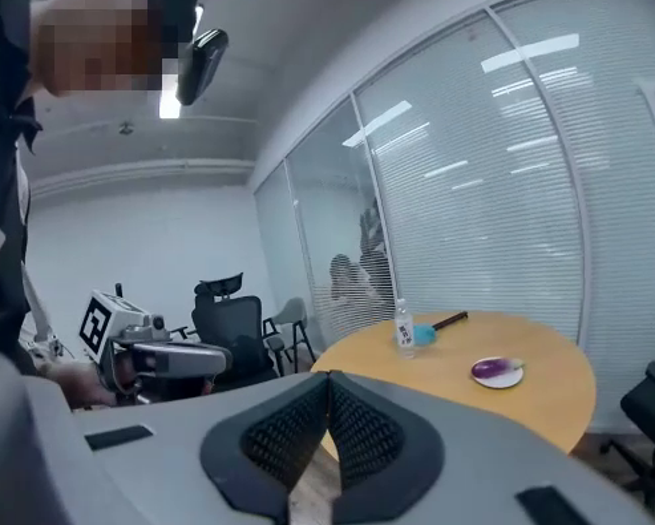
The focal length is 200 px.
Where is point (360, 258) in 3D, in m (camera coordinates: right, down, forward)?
(0.260, -0.033, 1.564)

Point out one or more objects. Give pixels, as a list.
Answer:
- small white plate (513, 378)
- clear plastic bottle (404, 326)

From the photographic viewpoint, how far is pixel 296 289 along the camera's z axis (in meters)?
2.42

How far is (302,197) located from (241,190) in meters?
1.50

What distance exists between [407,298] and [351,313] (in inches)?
23.83

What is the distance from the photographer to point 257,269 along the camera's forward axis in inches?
116.62

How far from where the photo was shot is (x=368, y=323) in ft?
5.22

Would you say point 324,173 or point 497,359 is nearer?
point 497,359

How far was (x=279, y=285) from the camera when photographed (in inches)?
109.36

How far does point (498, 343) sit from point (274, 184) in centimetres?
260.0

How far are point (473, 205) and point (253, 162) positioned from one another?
9.423 ft

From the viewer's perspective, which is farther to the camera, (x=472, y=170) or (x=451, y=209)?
(x=451, y=209)

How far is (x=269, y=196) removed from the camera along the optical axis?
2584 mm

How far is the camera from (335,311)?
192.3cm

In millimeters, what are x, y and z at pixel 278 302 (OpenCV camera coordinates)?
(-737, 590, 2923)

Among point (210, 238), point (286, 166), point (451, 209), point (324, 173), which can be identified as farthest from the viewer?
point (210, 238)

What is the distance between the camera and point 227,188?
2.86 m

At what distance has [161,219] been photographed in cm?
239.2
